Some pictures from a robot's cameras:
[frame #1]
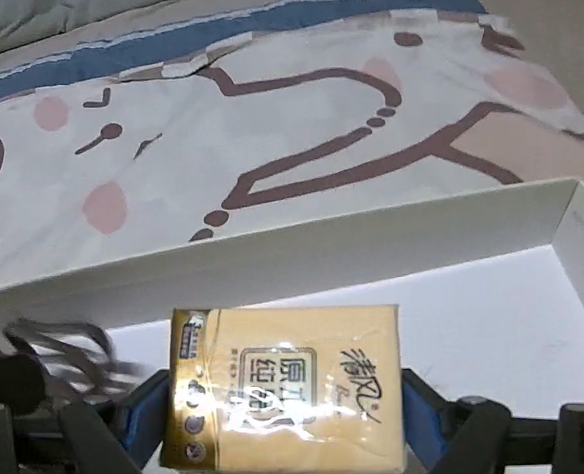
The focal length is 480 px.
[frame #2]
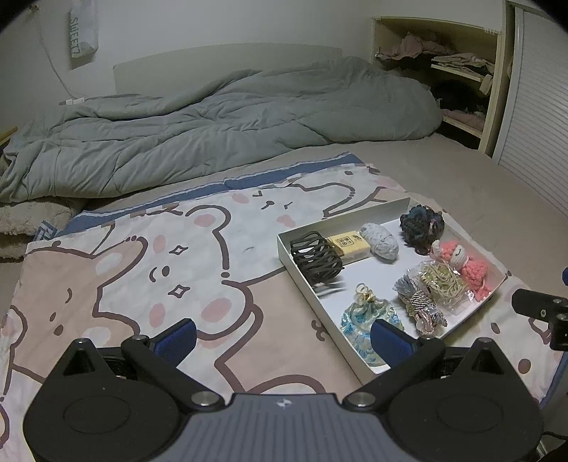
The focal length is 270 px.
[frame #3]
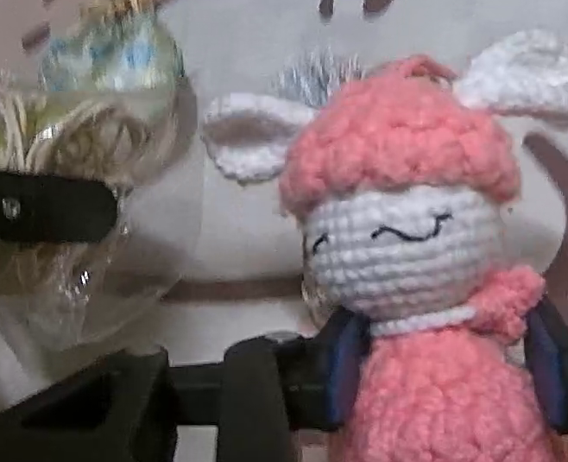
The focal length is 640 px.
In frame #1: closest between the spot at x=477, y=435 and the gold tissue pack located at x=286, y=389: the spot at x=477, y=435
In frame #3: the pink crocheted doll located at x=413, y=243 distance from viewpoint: 11 cm
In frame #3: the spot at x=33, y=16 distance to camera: 42 cm
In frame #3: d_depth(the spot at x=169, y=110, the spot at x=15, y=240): 16 cm
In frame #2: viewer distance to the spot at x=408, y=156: 84 cm
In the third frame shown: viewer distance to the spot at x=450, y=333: 12 cm
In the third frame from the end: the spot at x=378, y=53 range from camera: 35 cm
